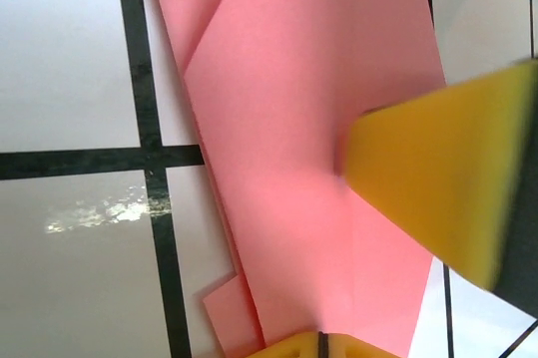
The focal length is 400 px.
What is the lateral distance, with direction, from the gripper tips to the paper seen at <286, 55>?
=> left 8 millimeters
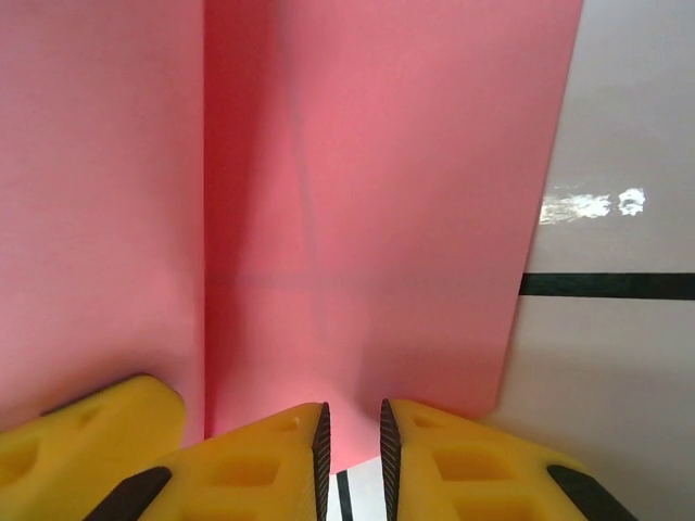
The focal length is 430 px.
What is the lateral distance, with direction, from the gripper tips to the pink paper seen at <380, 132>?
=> right 5 millimeters
